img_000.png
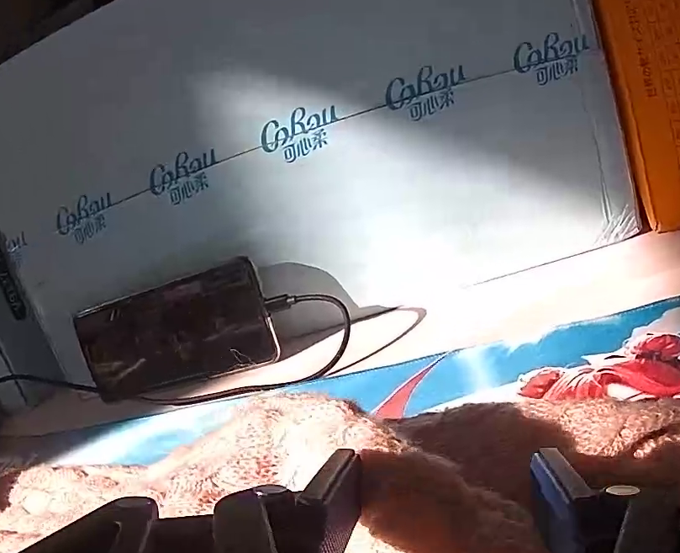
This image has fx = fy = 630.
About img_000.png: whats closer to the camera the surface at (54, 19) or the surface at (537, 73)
The surface at (537, 73).

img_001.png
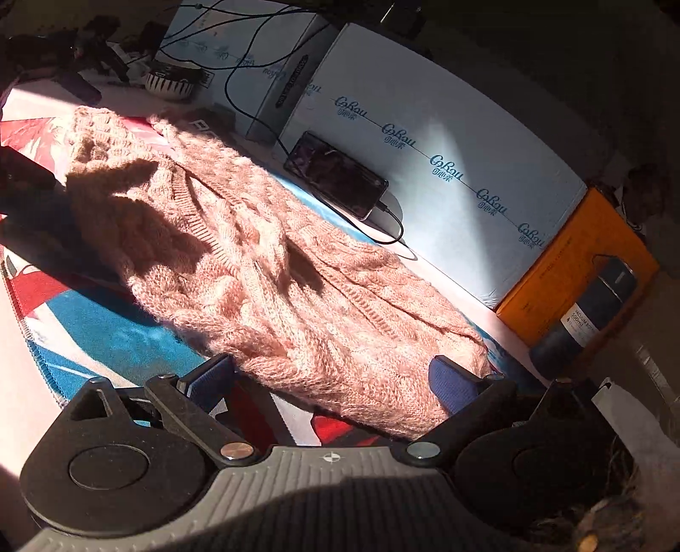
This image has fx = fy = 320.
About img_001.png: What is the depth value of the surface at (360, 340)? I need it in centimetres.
Around 19.8 cm.

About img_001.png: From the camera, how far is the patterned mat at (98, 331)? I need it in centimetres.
Around 12.3 cm.

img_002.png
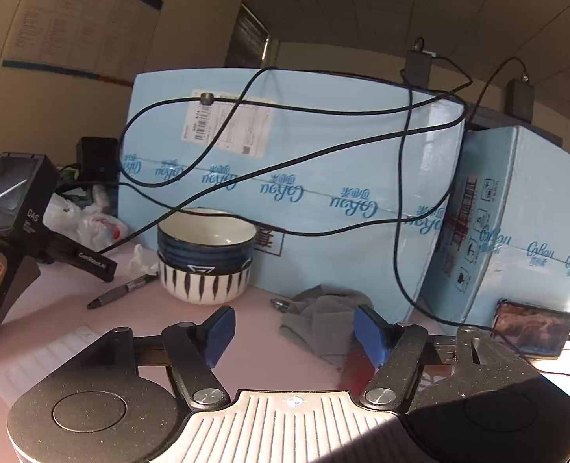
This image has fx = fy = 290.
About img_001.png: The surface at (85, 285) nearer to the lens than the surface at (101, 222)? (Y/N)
Y.

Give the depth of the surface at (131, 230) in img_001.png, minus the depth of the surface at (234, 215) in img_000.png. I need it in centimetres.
-25.9 cm.

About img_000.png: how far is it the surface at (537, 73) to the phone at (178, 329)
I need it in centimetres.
Around 30.0 cm.

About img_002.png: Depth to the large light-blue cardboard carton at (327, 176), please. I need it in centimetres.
Around 32.4 cm.

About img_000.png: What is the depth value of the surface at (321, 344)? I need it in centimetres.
Around 42.5 cm.

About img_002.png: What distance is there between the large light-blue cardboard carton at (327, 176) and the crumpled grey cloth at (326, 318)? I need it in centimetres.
Around 15.4 cm.

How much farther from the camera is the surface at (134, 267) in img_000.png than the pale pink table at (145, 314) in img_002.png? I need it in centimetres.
17.8 cm.

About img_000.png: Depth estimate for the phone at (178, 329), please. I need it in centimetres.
Around 43.7 cm.

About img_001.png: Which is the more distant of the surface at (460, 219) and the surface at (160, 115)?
The surface at (460, 219).

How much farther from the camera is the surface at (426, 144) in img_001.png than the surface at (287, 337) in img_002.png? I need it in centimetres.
14.4 cm.

